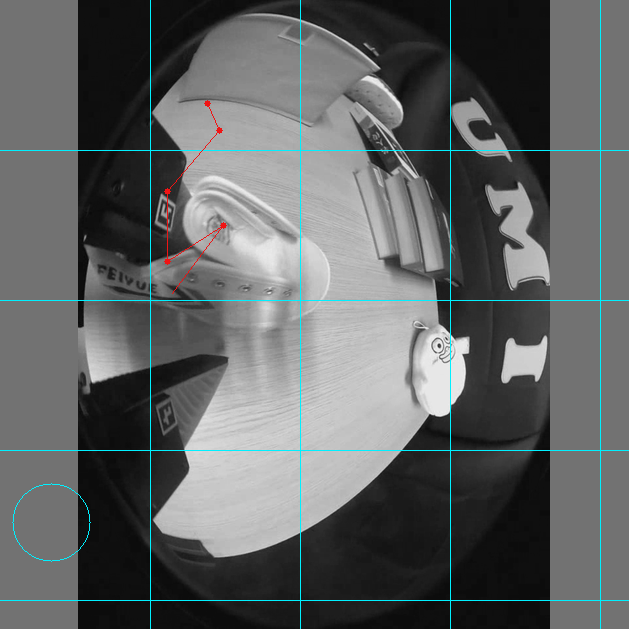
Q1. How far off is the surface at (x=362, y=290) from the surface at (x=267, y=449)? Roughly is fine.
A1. Roughly 24 cm

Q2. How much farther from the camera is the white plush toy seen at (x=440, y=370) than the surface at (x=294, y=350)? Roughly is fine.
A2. Roughly 10 cm

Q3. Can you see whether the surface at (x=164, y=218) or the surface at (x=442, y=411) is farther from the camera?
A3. The surface at (x=442, y=411)

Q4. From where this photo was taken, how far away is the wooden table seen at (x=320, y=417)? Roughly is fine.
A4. Roughly 23 cm

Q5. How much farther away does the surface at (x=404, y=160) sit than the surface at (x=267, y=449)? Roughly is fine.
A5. Roughly 16 cm

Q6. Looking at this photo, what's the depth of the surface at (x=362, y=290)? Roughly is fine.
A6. Roughly 29 cm

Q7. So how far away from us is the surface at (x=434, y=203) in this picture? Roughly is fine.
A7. Roughly 27 cm

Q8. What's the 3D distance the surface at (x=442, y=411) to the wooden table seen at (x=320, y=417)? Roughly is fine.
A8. Roughly 31 cm

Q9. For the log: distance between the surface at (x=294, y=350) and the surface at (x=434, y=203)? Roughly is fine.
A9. Roughly 34 cm

